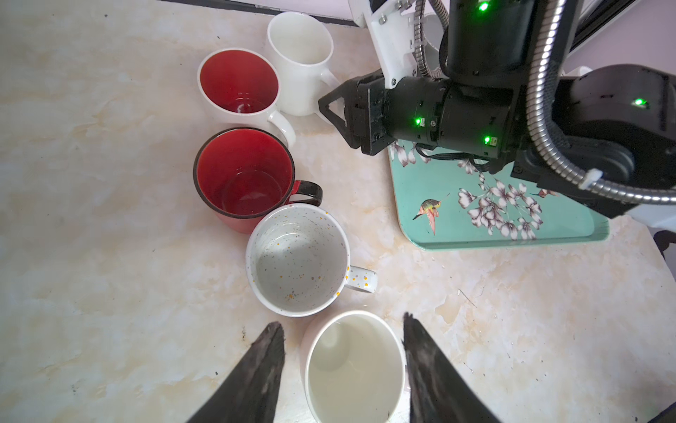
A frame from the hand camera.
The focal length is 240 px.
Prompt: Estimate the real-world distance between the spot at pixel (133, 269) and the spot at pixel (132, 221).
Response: The distance of the spot at pixel (133, 269) from the spot at pixel (132, 221) is about 4.9 cm.

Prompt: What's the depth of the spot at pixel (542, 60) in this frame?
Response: In camera coordinates, the spot at pixel (542, 60) has a depth of 12.9 cm.

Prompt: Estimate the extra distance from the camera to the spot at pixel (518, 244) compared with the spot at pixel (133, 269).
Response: From the viewpoint, the spot at pixel (518, 244) is farther than the spot at pixel (133, 269) by approximately 13.5 cm.

